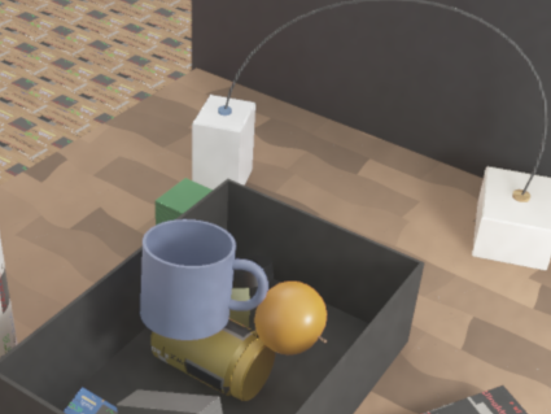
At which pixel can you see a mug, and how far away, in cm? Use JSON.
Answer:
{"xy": [192, 288], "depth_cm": 85.2}

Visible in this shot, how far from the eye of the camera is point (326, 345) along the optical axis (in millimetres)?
1015

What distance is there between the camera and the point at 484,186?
47.10 inches

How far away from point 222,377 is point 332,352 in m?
0.16

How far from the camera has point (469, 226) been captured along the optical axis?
1.22 metres

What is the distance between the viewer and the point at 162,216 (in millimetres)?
1122

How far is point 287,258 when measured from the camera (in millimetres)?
1071

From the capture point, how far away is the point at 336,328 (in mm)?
1038

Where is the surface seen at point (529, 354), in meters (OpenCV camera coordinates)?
(0.293, 0.170, 1.027)

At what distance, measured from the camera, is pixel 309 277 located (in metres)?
1.07

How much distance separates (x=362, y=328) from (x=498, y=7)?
46.6cm

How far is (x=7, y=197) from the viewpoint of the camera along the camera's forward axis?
1.21 m

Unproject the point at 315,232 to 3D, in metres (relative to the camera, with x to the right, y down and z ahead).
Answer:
(0.046, 0.030, 1.024)

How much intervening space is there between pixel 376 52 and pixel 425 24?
9.5cm

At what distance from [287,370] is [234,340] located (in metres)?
0.10
